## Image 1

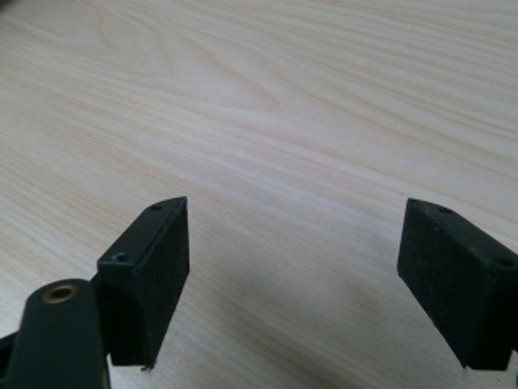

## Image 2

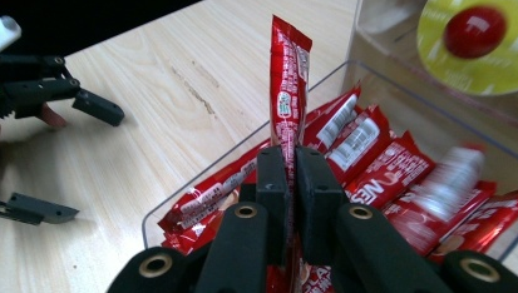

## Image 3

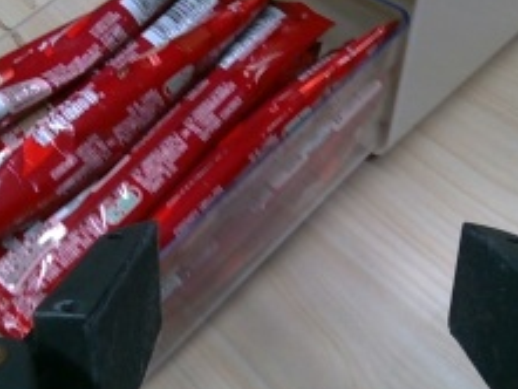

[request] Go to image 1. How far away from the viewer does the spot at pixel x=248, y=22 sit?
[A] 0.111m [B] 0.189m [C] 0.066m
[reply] [B] 0.189m
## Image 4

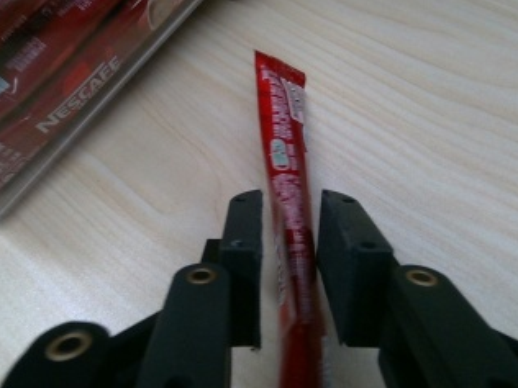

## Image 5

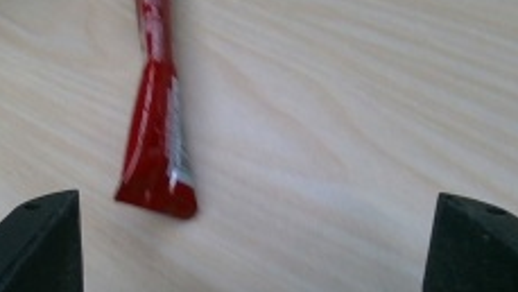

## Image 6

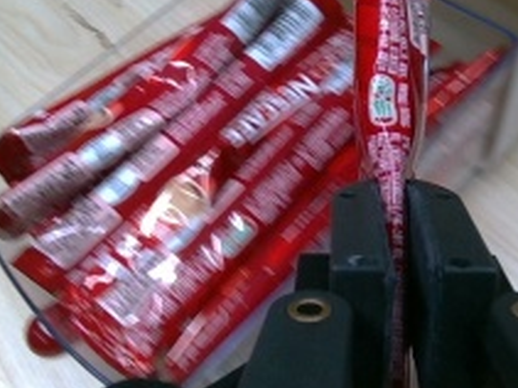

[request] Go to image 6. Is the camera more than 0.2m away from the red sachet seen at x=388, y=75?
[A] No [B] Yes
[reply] [A] No
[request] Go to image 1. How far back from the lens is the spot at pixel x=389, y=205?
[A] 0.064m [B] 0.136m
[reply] [B] 0.136m
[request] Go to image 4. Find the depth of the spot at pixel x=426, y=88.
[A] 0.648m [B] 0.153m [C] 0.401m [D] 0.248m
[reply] [B] 0.153m
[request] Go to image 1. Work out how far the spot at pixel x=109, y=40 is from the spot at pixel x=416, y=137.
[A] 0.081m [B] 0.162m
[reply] [B] 0.162m
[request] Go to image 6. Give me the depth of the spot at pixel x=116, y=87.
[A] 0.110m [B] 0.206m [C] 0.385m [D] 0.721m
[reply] [B] 0.206m
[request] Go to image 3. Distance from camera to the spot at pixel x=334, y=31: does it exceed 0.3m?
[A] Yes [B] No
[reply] [B] No
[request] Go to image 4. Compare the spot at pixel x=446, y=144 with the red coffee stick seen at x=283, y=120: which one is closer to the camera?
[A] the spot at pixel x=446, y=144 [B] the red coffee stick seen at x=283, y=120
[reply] [B] the red coffee stick seen at x=283, y=120
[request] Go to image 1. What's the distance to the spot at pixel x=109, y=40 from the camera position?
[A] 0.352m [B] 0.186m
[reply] [B] 0.186m
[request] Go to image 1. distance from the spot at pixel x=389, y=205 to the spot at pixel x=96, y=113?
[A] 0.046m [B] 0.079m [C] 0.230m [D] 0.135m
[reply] [D] 0.135m
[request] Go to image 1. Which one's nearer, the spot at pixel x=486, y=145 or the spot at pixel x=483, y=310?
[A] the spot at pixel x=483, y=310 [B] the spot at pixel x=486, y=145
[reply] [A] the spot at pixel x=483, y=310
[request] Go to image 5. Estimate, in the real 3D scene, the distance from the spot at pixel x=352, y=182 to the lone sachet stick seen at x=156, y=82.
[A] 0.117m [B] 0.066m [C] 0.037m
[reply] [B] 0.066m
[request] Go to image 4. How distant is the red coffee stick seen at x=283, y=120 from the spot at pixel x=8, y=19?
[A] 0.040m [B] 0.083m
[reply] [B] 0.083m
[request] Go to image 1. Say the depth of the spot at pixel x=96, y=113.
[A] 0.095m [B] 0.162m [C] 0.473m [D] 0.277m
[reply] [B] 0.162m
